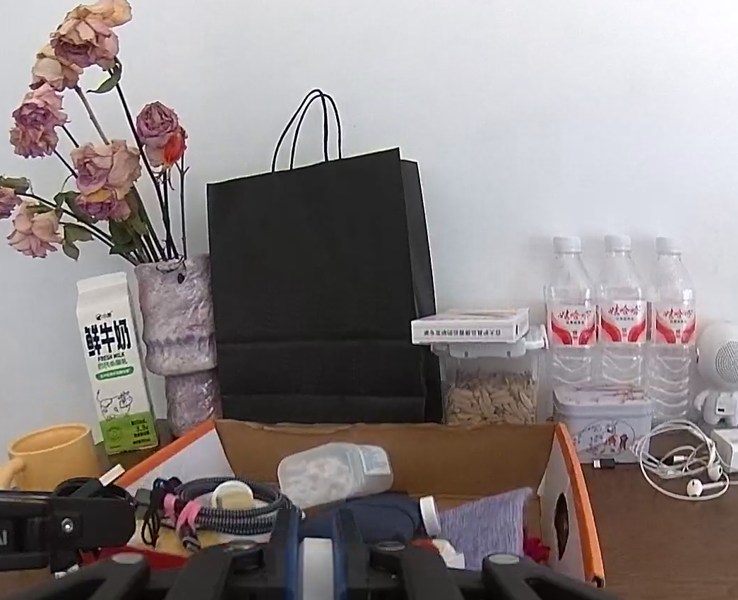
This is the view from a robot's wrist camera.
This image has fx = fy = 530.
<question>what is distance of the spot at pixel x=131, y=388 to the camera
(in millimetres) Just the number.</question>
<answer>623</answer>
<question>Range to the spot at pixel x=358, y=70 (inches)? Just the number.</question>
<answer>25.9</answer>
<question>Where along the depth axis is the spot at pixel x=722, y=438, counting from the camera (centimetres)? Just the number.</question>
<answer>44.1</answer>
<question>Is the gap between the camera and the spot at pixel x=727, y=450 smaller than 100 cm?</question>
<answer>yep</answer>
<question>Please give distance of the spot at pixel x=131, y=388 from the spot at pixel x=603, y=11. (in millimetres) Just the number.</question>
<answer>789</answer>
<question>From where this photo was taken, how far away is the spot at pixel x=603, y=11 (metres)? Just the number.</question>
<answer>0.558</answer>
